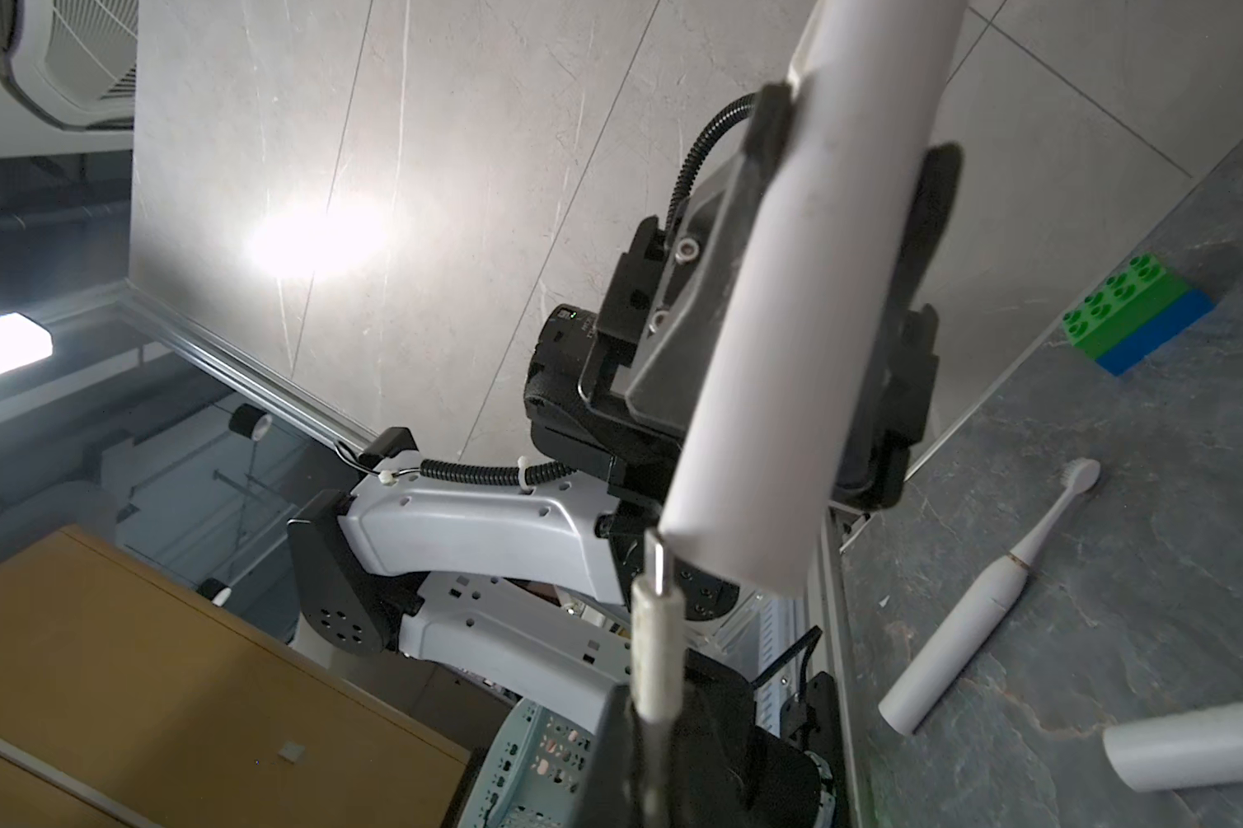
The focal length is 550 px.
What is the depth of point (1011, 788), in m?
0.31
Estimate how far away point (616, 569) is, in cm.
28.4
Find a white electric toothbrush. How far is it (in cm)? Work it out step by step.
Position in the image: (988, 599)
Opposite edges: (890, 725), (1096, 461)
Apparent span = sqrt((1096 - 890)^2 + (725 - 461)^2) = 335 px
Physical span: about 21.3 cm
Distance from the camera = focal length * physical span / apparent span = 550 * 21.3 / 335 = 35.0 cm
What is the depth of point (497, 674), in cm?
39.5
